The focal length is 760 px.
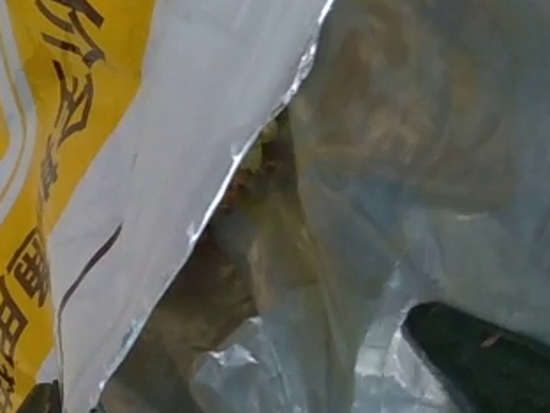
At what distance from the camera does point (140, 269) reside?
0.109 metres

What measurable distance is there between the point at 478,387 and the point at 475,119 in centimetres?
6.1

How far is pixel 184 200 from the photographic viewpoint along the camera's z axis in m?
0.105

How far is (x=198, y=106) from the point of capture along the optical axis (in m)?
0.104

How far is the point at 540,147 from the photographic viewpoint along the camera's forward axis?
0.612ft

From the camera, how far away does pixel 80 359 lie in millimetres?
116

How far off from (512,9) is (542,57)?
1.2cm

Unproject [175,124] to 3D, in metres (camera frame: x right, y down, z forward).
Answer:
(-0.014, -0.011, 0.107)

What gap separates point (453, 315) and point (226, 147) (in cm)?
10.2

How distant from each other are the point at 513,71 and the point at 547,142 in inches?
0.68

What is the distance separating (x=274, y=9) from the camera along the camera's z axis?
0.095m

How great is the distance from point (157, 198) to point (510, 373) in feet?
0.338

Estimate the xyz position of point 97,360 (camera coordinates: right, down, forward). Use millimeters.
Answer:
(-27, 24, 113)

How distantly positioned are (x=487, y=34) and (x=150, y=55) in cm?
9.8

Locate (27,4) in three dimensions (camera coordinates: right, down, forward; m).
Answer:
(-0.043, -0.035, 0.128)

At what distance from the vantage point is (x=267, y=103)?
97 millimetres

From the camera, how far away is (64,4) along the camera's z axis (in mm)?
122

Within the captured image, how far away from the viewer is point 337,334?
0.204 metres
